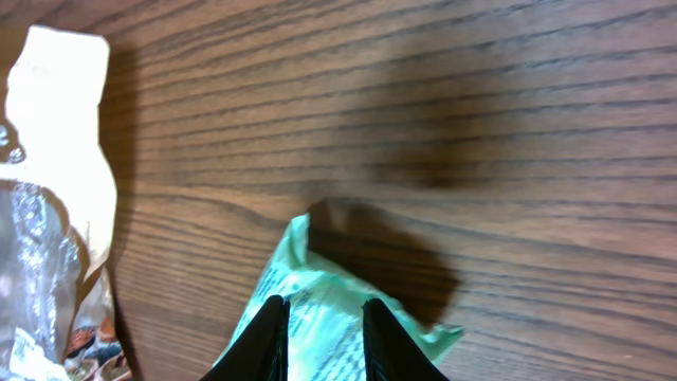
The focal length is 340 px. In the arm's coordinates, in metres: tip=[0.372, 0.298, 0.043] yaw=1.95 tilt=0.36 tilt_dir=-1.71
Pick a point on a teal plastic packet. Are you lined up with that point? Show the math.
Teal plastic packet: pixel (323, 290)
Going straight down, the gripper lands at: (373, 246)
Error right in the picture ≈ -0.012 m
Error up in the picture ≈ -0.007 m
Picture right, in the arm's axes = (cos(yaw), sin(yaw)) = (cos(1.95), sin(1.95)) = (-0.370, 0.929)
Picture up, in the arm's axes = (-sin(yaw), cos(yaw)) = (-0.929, -0.370)
Move = error right × picture right + error up × picture up = -0.012 × (-0.370, 0.929) + (-0.007) × (-0.929, -0.370) = (0.011, -0.009) m
New position = tip + move = (0.372, 0.298) + (0.011, -0.009) = (0.383, 0.289) m
Distance to move = √(0.011² + (-0.009)²) = 0.014 m
Lined up (within 0.02 m)? 0.014 < 0.02, so yes
